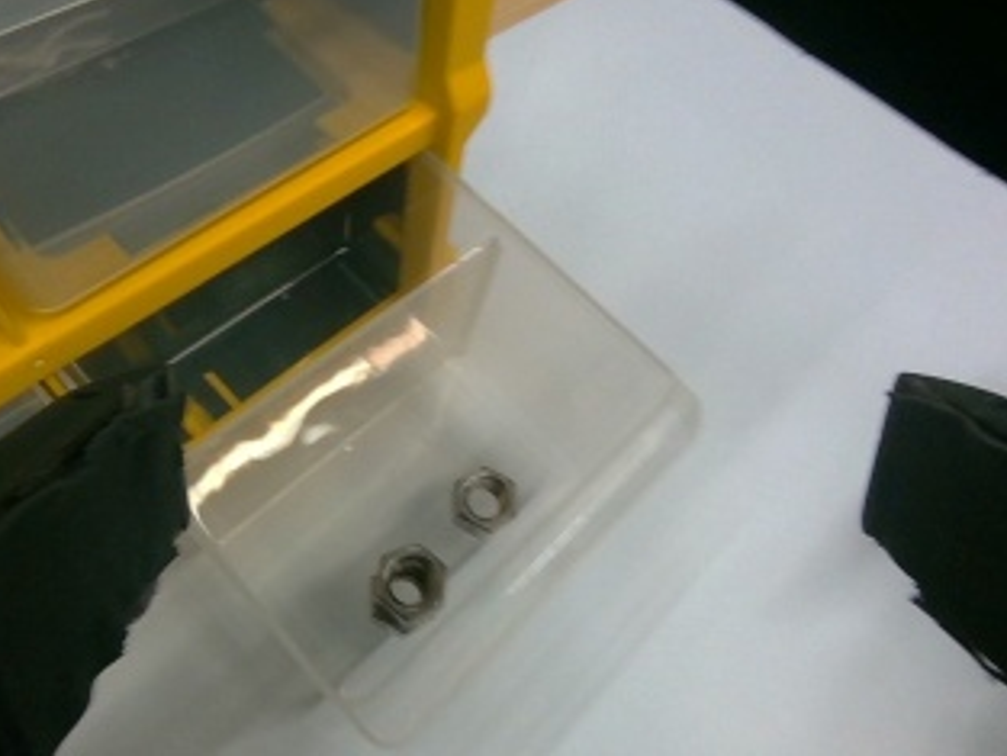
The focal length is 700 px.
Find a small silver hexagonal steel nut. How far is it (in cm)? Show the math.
Position in the image: (410, 574)
Edges: (408, 545), (408, 632)
Size in the image = 632 - 545 = 87 px
Physical size: about 2.6 cm
Depth = focal length * physical size / size in the image = 700 * 2.6 / 87 = 20.9 cm
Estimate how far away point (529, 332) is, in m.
0.22
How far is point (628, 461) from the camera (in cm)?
17.2
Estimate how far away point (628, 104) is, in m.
0.39
